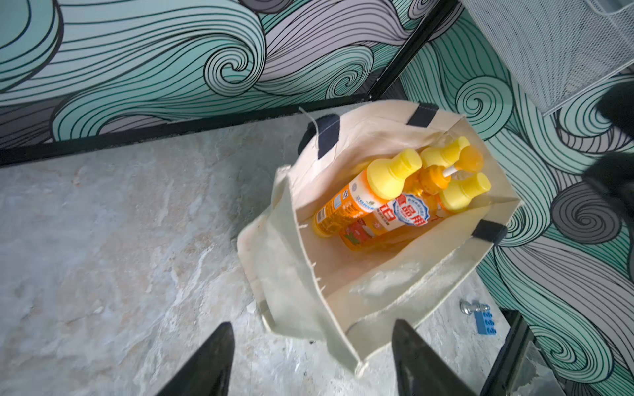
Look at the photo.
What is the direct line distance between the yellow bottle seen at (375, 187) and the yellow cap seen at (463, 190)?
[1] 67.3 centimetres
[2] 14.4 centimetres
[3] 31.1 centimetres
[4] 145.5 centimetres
2

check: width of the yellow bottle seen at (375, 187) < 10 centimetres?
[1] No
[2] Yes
2

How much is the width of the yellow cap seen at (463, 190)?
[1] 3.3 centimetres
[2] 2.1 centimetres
1

